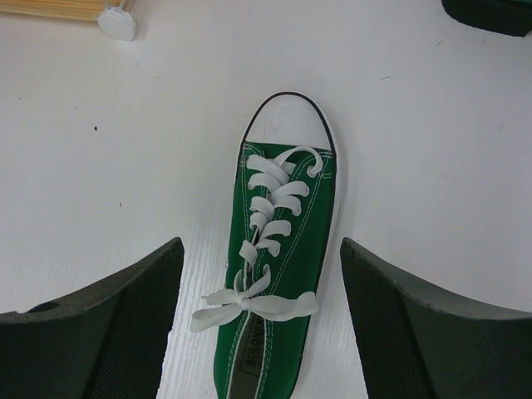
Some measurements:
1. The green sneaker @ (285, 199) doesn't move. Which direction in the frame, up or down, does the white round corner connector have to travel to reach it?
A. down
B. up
A. down
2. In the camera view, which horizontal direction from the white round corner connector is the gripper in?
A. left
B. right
B. right
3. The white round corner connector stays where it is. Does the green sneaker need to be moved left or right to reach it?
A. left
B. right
A. left
